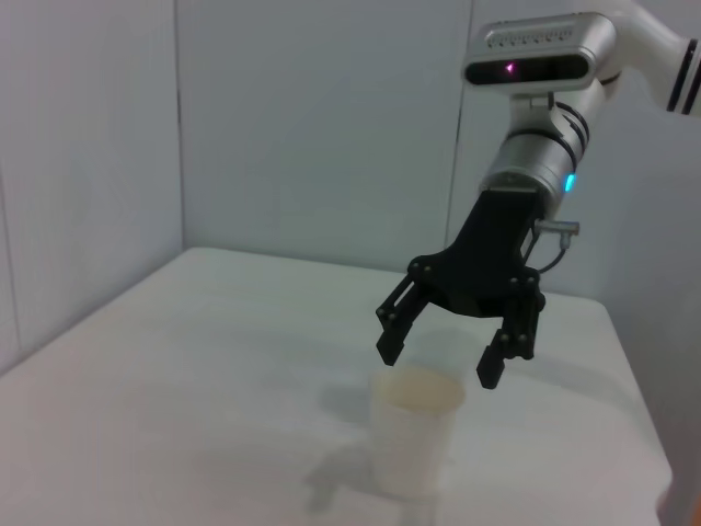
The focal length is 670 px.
width across the cup: 6 cm
the cup distance from lens: 47 cm
the cup longest visible dimension: 9 cm
